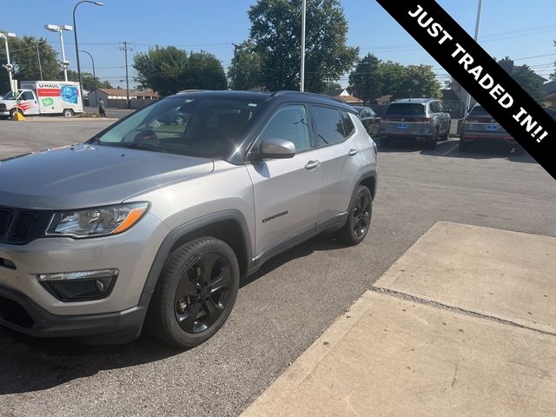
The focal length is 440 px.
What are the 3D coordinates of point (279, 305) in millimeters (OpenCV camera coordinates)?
(11, 818, 3705)

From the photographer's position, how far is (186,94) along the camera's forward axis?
4.33 m

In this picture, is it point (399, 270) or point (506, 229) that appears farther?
point (506, 229)

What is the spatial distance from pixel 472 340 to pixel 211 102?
9.42 ft

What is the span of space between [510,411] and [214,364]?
1.78 meters

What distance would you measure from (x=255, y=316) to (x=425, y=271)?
198cm

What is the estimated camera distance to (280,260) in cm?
473

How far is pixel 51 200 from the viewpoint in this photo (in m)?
2.39

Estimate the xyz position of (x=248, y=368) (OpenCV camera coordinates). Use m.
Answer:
(-0.19, 1.03, 2.82)

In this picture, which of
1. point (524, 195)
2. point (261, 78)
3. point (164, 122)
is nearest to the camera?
point (164, 122)

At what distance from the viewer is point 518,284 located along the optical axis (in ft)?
13.9

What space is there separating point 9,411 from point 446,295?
3.38m

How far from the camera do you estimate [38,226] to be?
2336 mm

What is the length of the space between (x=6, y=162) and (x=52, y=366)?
1.49 m

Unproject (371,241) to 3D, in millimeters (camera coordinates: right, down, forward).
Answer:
(1179, 411, 5539)

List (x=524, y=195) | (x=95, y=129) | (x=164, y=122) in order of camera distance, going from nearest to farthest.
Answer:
1. (x=164, y=122)
2. (x=524, y=195)
3. (x=95, y=129)

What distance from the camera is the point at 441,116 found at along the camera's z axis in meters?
17.1

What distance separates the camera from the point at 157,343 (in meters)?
3.04

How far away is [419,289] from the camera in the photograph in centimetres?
406

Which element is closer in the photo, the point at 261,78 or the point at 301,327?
the point at 301,327

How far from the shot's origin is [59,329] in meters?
2.40

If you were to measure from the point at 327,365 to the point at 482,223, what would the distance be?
4.56 m

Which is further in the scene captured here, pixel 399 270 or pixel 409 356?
pixel 399 270
